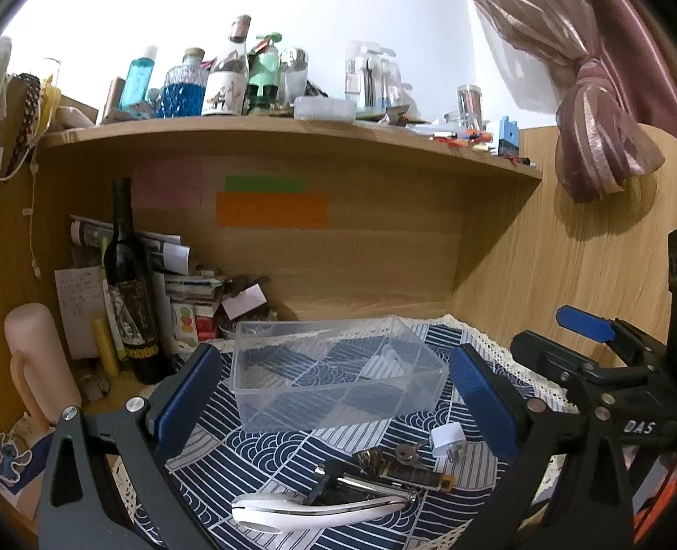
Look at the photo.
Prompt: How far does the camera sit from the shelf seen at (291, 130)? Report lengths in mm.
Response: 254 mm or so.

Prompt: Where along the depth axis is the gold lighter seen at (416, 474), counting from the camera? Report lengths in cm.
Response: Close to 21.8 cm.

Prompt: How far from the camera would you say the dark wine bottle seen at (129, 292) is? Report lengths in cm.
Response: Close to 27.3 cm.

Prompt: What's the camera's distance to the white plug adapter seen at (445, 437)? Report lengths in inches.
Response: I'd estimate 9.8 in.

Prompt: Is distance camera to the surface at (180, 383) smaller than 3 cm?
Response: No.

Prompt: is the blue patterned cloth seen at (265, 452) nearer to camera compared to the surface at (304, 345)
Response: Yes.

